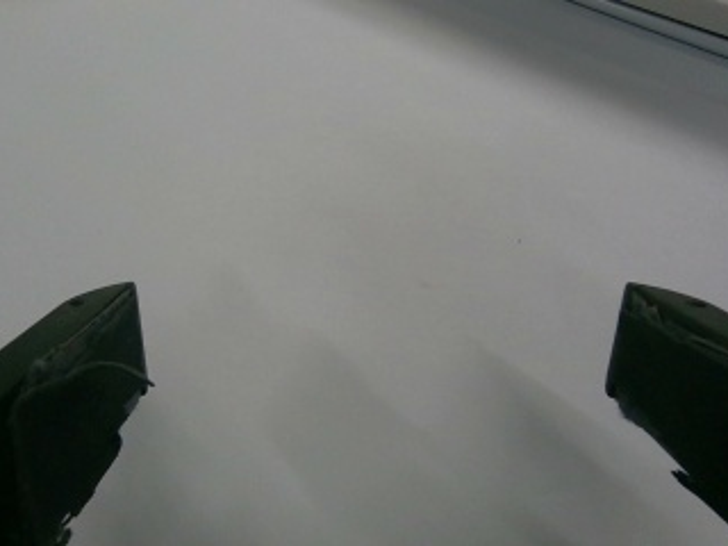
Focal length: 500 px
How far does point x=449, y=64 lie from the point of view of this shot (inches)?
7.3 inches
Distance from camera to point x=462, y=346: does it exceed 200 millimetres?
No
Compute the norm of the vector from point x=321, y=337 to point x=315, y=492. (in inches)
1.5 inches
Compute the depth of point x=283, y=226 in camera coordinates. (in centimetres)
15.2 centimetres
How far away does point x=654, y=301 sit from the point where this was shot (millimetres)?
83 millimetres
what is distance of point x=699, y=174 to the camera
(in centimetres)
15.5 centimetres
